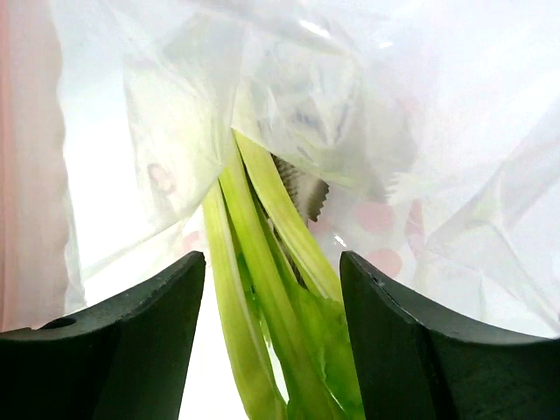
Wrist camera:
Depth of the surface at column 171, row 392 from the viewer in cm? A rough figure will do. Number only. 10
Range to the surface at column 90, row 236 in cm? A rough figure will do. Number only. 28
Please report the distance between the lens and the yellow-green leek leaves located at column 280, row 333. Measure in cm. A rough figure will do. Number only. 15
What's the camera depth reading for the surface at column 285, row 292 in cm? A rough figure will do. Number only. 16
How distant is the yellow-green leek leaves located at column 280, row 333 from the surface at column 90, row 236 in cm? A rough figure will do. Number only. 21
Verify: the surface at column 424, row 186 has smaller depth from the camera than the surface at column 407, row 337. no
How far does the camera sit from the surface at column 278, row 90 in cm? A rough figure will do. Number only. 27
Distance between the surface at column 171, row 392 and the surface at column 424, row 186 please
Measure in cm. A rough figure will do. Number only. 23
